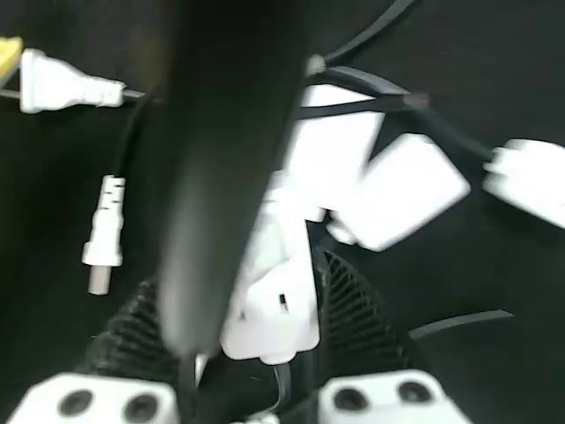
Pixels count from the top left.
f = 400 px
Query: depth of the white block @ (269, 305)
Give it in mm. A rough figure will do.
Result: Roughly 117 mm
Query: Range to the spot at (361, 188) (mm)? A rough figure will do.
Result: Roughly 174 mm
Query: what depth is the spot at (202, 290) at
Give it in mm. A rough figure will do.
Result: Roughly 95 mm
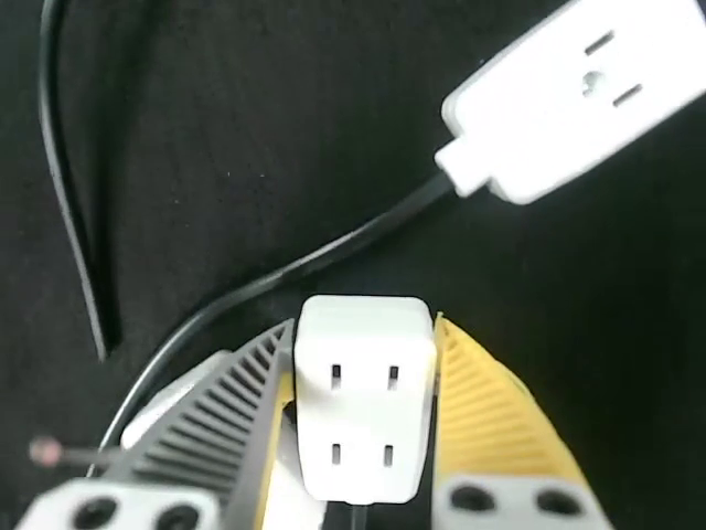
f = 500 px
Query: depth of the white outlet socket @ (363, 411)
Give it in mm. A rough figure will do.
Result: Roughly 116 mm
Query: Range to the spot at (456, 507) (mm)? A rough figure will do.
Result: Roughly 73 mm
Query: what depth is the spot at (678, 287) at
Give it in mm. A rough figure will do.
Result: Roughly 130 mm
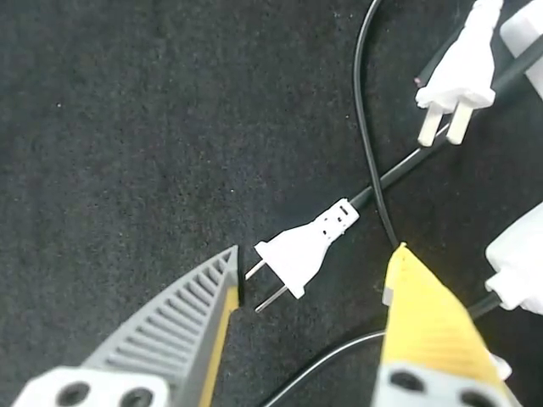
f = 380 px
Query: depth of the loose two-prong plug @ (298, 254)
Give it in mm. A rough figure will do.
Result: Roughly 138 mm
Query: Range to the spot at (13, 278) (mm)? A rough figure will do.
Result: Roughly 156 mm
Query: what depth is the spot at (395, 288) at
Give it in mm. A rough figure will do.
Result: Roughly 106 mm
